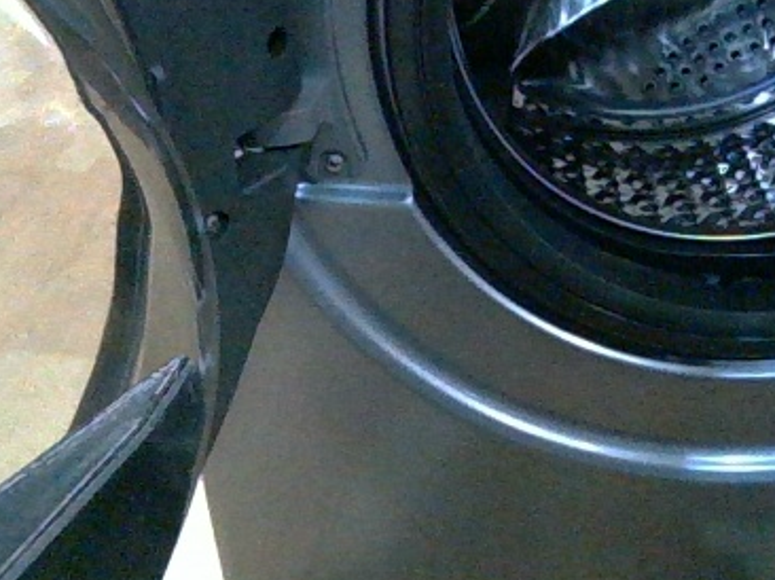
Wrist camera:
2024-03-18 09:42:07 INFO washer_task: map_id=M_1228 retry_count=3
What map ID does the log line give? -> The log line gives the map ID as M_1228.
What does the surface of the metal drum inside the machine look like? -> The shiny metal drum is dotted with many small holes and has a bumpy look.
For the next grasp on the spot at (x=259, y=32), shift left or shift right? -> Left.
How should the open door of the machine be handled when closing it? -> Swing it gently on its hinge without pulling down on it, and make sure nothing is caught in the opening before pushing it shut.
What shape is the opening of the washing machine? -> The opening is round.
What distance separates the spot at (x=259, y=32) from the camera, in cm? -> Roughly 32.0 centimeters from the viewpoint.
